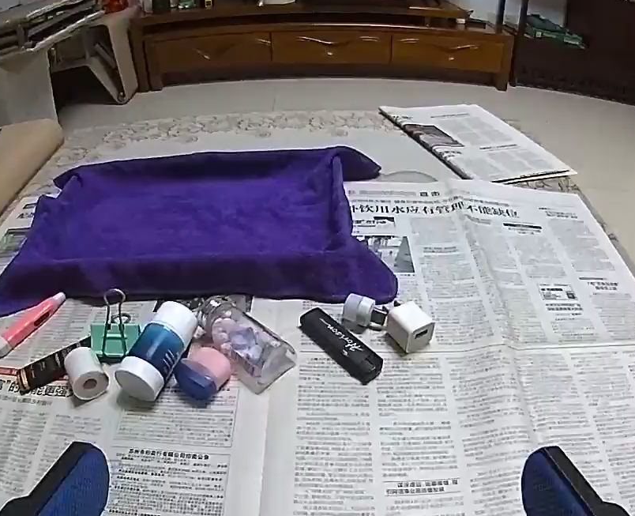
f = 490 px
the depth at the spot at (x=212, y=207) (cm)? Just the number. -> 53.5
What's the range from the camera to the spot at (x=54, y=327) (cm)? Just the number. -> 39.7
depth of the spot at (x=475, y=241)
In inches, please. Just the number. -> 19.2
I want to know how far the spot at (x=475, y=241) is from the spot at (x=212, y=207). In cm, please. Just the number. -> 28.6
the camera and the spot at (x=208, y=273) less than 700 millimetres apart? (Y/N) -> Y
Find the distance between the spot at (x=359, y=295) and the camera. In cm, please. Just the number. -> 39.6
